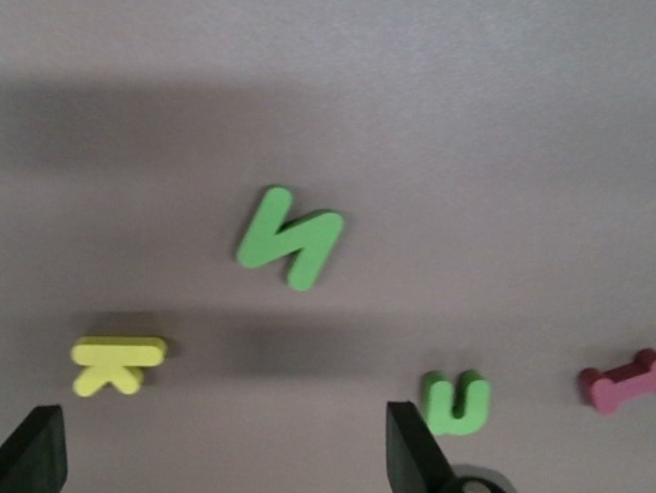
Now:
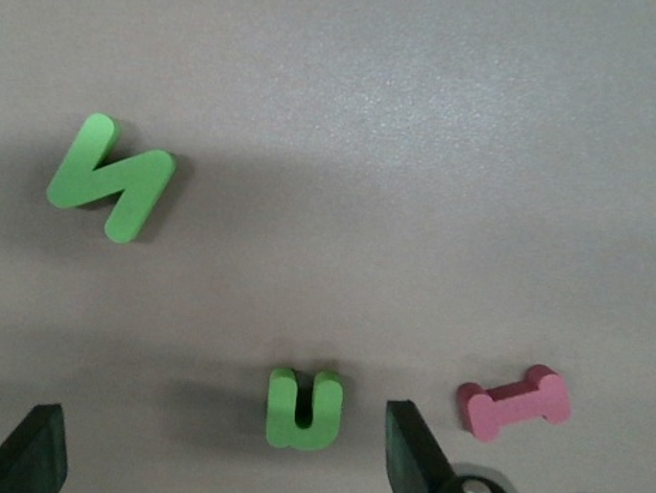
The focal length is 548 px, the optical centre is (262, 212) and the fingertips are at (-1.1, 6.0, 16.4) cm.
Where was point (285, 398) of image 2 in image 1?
[443, 397]
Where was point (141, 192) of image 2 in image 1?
[317, 248]
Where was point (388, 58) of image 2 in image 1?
[517, 112]
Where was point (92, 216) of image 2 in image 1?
[272, 269]
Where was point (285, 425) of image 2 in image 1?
[444, 418]
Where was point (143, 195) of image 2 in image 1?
[318, 251]
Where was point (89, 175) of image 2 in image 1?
[273, 239]
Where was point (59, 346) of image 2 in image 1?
[253, 377]
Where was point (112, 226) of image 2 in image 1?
[293, 278]
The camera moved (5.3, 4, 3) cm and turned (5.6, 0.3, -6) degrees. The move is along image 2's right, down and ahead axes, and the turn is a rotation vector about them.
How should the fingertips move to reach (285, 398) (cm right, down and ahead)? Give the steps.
Match in image 1: (443, 397)
Lens distortion: small
With the camera's turn undone = (443, 397) rotated by (-5.6, -0.3, 6) degrees = (423, 477)
Shift in x = 423 − 285 = 138 px
Pixels from centre = 423 − 262 = 161 px
Depth = (focal length × move right − pixels from centre × move ahead) ÷ shift = (548 × 5.3 − 161 × 3) ÷ 138 = (2904.4 − 483) ÷ 138 = 2421.4 ÷ 138 = 17.5 cm
Right of the camera = (x − centre x) × depth ÷ focal length = (285 − 262) × 17.5 ÷ 548 = 0.7 cm
Down from the camera = (y − centre y) × depth ÷ focal length = (398 − 212) × 17.5 ÷ 548 = 5.9 cm
From the fingertips = (right, down, depth) − fingertips = (0.7, 5.9, 17.5) − (-1.1, 6.0, 16.4) = (1.8, -0.1, 1.1) cm
If I closed now, would that point be between the fingertips? maybe
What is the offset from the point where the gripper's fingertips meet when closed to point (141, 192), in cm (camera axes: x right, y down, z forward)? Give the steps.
Match in image 1: (317, 248)
Lens distortion: small
With the camera's turn undone = (317, 248) rotated by (-5.6, -0.3, 6) degrees = (308, 308)
Shift in x = 308 − 141 = 167 px
Pixels from centre = 308 − 262 = 46 px
Depth = (focal length × move right − pixels from centre × move ahead) ÷ shift = (548 × 5.3 − 46 × 3) ÷ 167 = (2904.4 − 138) ÷ 167 = 2766.4 ÷ 167 = 16.6 cm
Right of the camera = (x − centre x) × depth ÷ focal length = (141 − 262) × 16.6 ÷ 548 = -3.7 cm
Down from the camera = (y − centre y) × depth ÷ focal length = (192 − 212) × 16.6 ÷ 548 = -0.6 cm
From the fingertips = (right, down, depth) − fingertips = (-3.7, -0.6, 16.6) − (-1.1, 6.0, 16.4) = (-2.6, -6.6, 0.2) cm
If I closed now, would that point be between the fingertips? no
